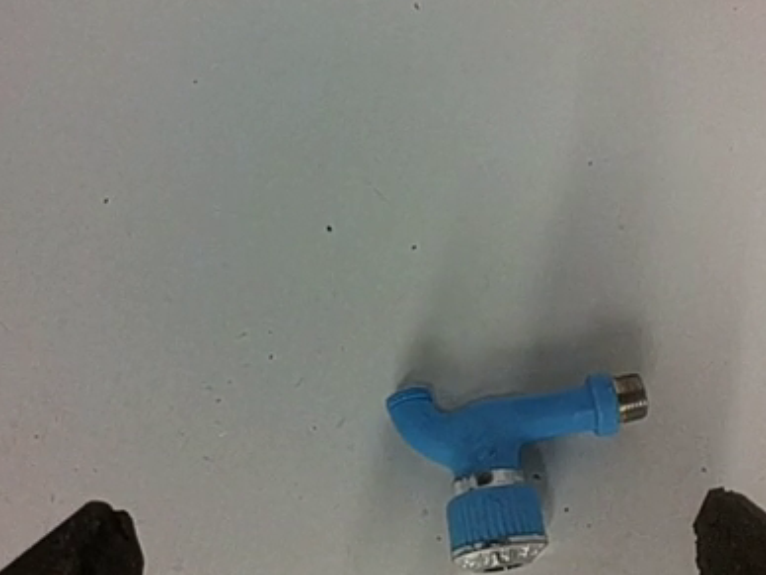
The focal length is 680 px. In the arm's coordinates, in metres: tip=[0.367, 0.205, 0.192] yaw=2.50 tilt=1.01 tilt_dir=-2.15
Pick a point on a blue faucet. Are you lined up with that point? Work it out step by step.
Blue faucet: at (480, 439)
Where the gripper would land if lowered vertically: (466, 563)
Offset right in the picture: about 0.006 m
Offset up in the picture: about 0.050 m
Picture right, in the arm's axes = (cos(yaw), sin(yaw)) = (cos(2.50), sin(2.50)) = (-0.801, 0.598)
Picture up, in the arm's axes = (-sin(yaw), cos(yaw)) = (-0.598, -0.801)
Move = offset right * picture right + offset up * picture up = 0.006 * (-0.801, 0.598) + 0.050 * (-0.598, -0.801) = (-0.035, -0.036) m
New position = tip + move = (0.367, 0.205) + (-0.035, -0.036) = (0.332, 0.169) m
Distance to move = sqrt((-0.035)^2 + (-0.036)^2) = 0.050 m
Lined up (within 0.02 m)? 0.050 >= 0.02, so no
